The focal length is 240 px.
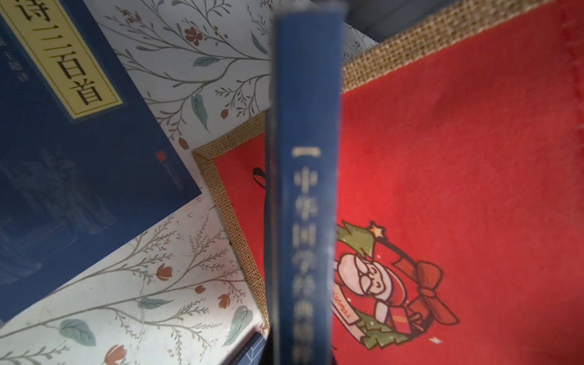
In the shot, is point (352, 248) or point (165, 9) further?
point (165, 9)

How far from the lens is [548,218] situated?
95mm

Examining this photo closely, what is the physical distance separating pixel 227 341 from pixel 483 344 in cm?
18.2

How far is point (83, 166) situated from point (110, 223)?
0.037m

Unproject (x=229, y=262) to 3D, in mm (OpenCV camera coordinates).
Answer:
(-56, 67, 219)

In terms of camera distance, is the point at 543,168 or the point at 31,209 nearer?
the point at 543,168

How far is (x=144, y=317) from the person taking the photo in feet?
0.564

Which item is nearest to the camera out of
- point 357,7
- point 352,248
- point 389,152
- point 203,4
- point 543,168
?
point 543,168

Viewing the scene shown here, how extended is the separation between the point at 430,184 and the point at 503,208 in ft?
0.095

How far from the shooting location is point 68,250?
0.145 metres

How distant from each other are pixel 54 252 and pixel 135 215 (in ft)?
0.142

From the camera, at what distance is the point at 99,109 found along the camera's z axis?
165 millimetres

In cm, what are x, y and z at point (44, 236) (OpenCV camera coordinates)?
(-14.0, 2.9, 14.0)

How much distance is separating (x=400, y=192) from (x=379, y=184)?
11mm

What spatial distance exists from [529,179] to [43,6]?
0.272 meters

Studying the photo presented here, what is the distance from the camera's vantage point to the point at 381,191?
130 mm

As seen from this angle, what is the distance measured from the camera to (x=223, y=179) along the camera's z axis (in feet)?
0.665

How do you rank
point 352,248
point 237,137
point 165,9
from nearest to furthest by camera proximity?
point 352,248 → point 237,137 → point 165,9

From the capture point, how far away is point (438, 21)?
0.101 m

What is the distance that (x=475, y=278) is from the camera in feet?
0.395

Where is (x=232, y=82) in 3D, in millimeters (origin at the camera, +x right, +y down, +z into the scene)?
(-59, -93, 248)

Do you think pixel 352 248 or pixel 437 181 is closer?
pixel 437 181

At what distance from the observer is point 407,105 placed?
0.372 ft
